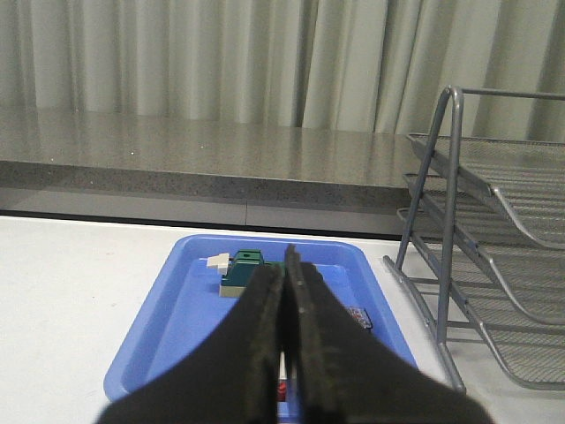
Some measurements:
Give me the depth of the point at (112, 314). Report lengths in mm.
485 millimetres, roughly.
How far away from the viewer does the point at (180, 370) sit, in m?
Depth: 0.069 metres.
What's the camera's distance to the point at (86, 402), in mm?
Around 364 millimetres.
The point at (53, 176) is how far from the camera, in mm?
708 millimetres or so.
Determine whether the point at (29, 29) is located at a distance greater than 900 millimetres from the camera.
yep
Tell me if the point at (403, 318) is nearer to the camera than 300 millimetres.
nope
